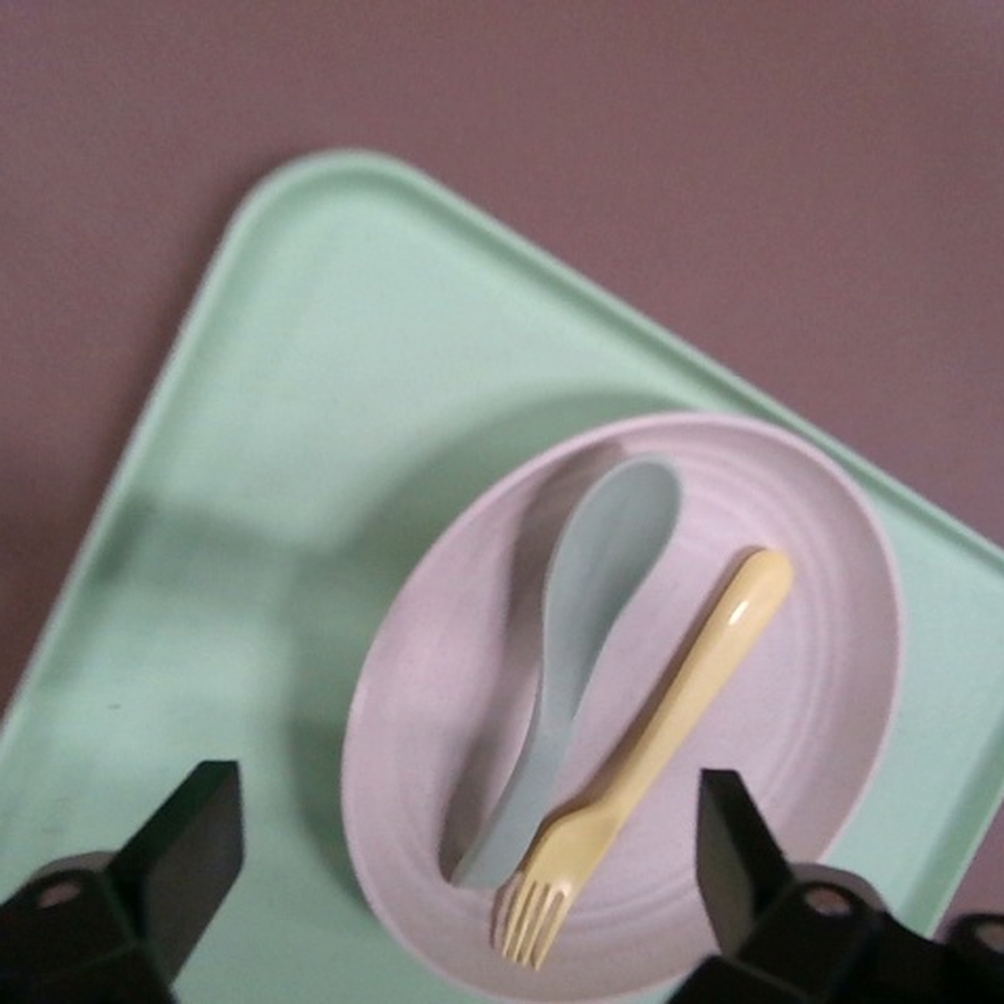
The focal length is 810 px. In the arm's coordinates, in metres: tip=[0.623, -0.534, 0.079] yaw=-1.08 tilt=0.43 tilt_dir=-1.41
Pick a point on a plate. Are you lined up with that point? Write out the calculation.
Plate: pixel (442, 701)
Going straight down, the gripper lands at: (391, 694)
Error right in the image: about 0.016 m
Error up in the image: about -0.008 m
Image right, in the arm's axes = (cos(yaw), sin(yaw)) = (cos(-1.08), sin(-1.08)) = (0.471, -0.882)
Image up, in the arm's axes = (-sin(yaw), cos(yaw)) = (0.882, 0.471)
Move = error right * image right + error up * image up = 0.016 * (0.471, -0.882) + (-0.008) * (0.882, 0.471) = (0.000, -0.018) m
Goal = tip + move = (0.623, -0.534) + (0.000, -0.018) = (0.623, -0.552) m
Length of the move = sqrt(0.000^2 + (-0.018)^2) = 0.018 m
Lined up (within 0.02 m)? 0.018 < 0.02, so yes
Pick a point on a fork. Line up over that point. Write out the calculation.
Fork: pixel (578, 837)
Going straight down, the gripper lands at: (391, 694)
Error right in the image: about 0.060 m
Error up in the image: about -0.065 m
Image right, in the arm's axes = (cos(yaw), sin(yaw)) = (cos(-1.08), sin(-1.08)) = (0.471, -0.882)
Image up, in the arm's axes = (-sin(yaw), cos(yaw)) = (0.882, 0.471)
Move = error right * image right + error up * image up = 0.060 * (0.471, -0.882) + (-0.065) * (0.882, 0.471) = (-0.029, -0.084) m
Goal = tip + move = (0.623, -0.534) + (-0.029, -0.084) = (0.594, -0.618) m
Length of the move = sqrt((-0.029)^2 + (-0.084)^2) = 0.089 m
Lined up to begin with (within 0.02 m)? 0.089 >= 0.02, so no
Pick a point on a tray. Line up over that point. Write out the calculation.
Tray: pixel (381, 350)
Going straight down, the gripper lands at: (391, 694)
Error right in the image: about 0.005 m
Error up in the image: about 0.092 m
Image right, in the arm's axes = (cos(yaw), sin(yaw)) = (cos(-1.08), sin(-1.08)) = (0.471, -0.882)
Image up, in the arm's axes = (-sin(yaw), cos(yaw)) = (0.882, 0.471)
Move = error right * image right + error up * image up = 0.005 * (0.471, -0.882) + 0.092 * (0.882, 0.471) = (0.083, 0.039) m
Goal = tip + move = (0.623, -0.534) + (0.083, 0.039) = (0.706, -0.495) m
Length of the move = sqrt(0.083^2 + 0.039^2) = 0.092 m
Lined up to begin with (within 0.02 m)? 0.092 >= 0.02, so no
